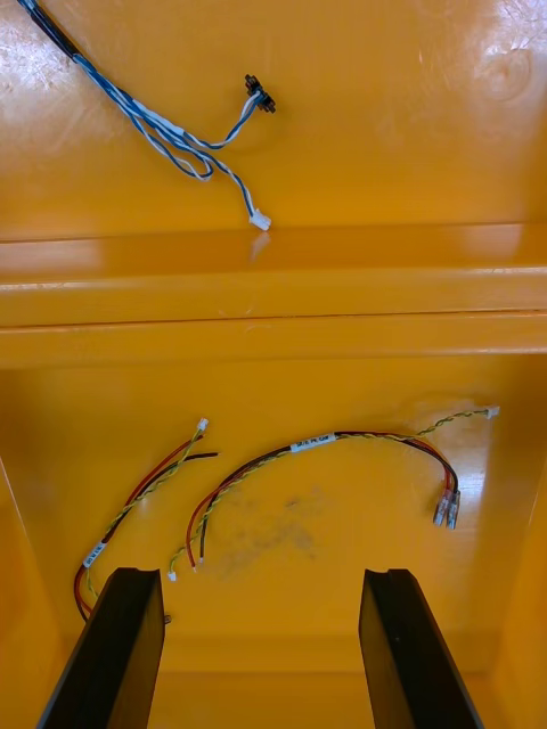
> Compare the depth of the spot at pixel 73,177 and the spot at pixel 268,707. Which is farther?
spot at pixel 268,707
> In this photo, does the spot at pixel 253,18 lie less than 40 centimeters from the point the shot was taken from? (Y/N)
Y
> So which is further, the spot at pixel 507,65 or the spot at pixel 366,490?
spot at pixel 366,490
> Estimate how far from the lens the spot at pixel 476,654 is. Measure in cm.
30.3
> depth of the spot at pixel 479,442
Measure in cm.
23.4
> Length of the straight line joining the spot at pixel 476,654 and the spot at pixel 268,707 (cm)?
14.6
